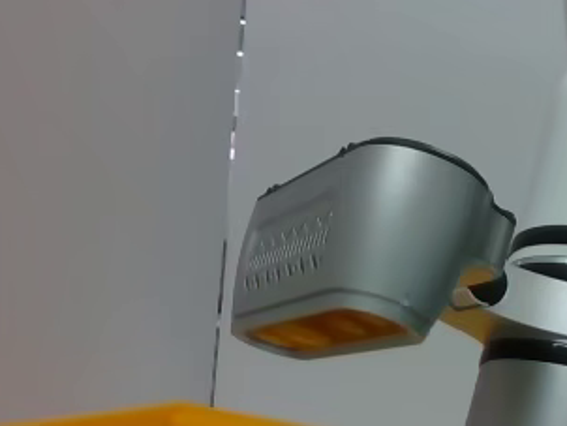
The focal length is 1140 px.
<question>Give the depth of the spot at pixel (14,301) relative to the camera. Measure in millimetres.</question>
<answer>about 718 millimetres</answer>
<question>Give the depth of the spot at pixel (136,293) relative to the camera. Measure in millimetres.</question>
<answer>about 840 millimetres</answer>
<question>Give the depth of the spot at pixel (237,126) relative to the camera. Measure in millimetres.</question>
<answer>about 963 millimetres</answer>
<question>Give the depth of the spot at pixel (151,265) relative to the camera. Measure in millimetres.</question>
<answer>about 857 millimetres</answer>
<question>Give the depth of the spot at pixel (38,271) relative to the camera. Measure in millimetres.</question>
<answer>about 738 millimetres</answer>
<question>Give the depth of the spot at pixel (489,104) relative to the camera. Measure in millimetres.</question>
<answer>about 888 millimetres</answer>
<question>distance camera the spot at pixel (299,0)
Measure in millimetres.</question>
<answer>about 948 millimetres</answer>
